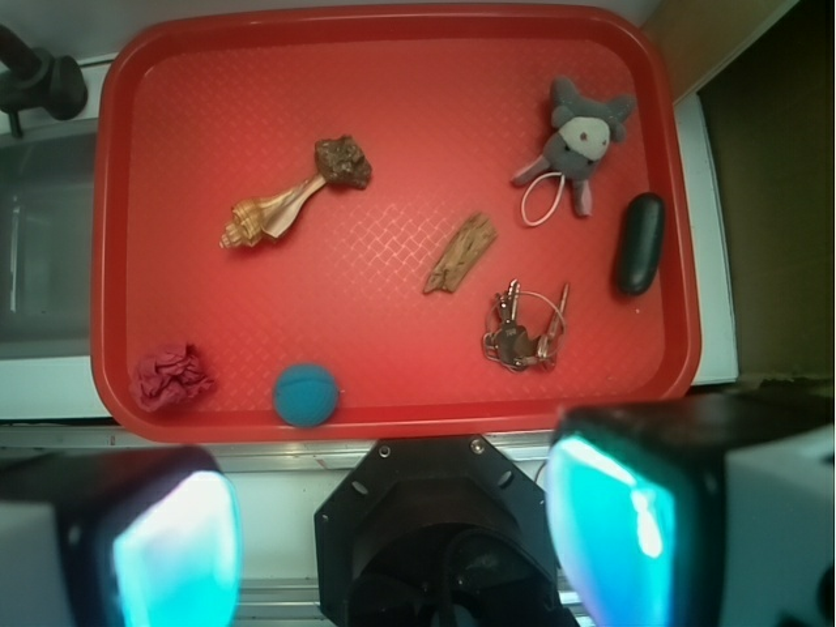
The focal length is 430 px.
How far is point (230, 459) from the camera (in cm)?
28.4
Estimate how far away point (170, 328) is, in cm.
28.4
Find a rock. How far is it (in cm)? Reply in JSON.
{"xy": [344, 160], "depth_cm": 27.7}
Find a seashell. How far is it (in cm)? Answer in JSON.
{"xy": [268, 216], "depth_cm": 27.8}
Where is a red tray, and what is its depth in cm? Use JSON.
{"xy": [391, 39], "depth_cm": 30.4}
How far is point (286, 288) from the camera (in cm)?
28.7
